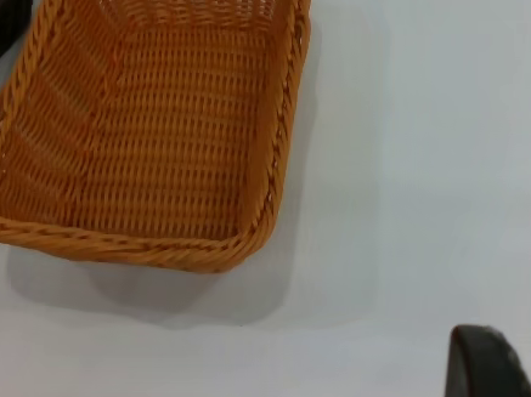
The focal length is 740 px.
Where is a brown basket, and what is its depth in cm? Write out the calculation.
Pixel: (133, 146)
Opposite edges: (22, 53), (291, 120)
Size in the image = sqrt((291 - 22)^2 + (120 - 53)^2) = 277 px
Actual size: about 19.5 cm
Distance from the camera = focal length * actual size / size in the image = 740 * 19.5 / 277 = 52.1 cm
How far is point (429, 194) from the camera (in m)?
0.547
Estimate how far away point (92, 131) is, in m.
0.564
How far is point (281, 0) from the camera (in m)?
0.595
